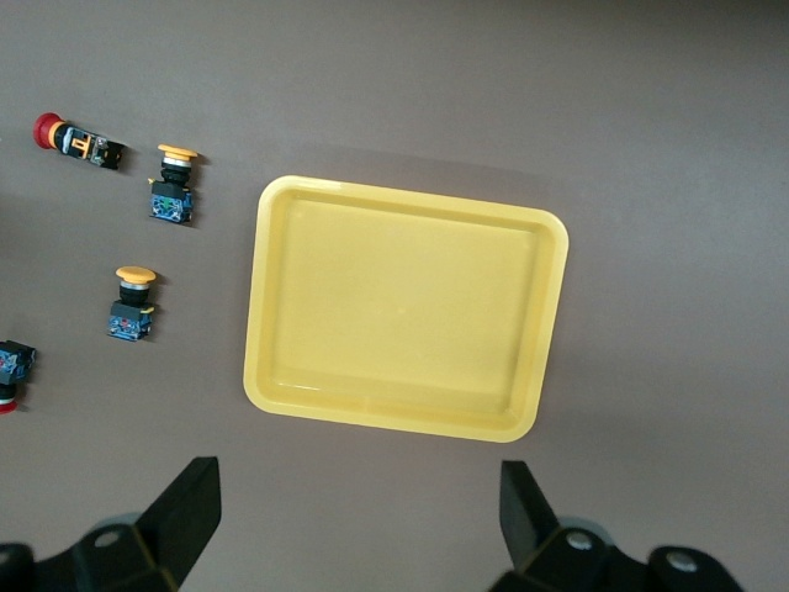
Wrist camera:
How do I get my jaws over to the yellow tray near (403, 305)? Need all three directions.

In the end effector's own frame, reaching the yellow tray near (403, 305) takes a move of 0.8 inches to the right, 0.3 inches up and 15.2 inches forward.

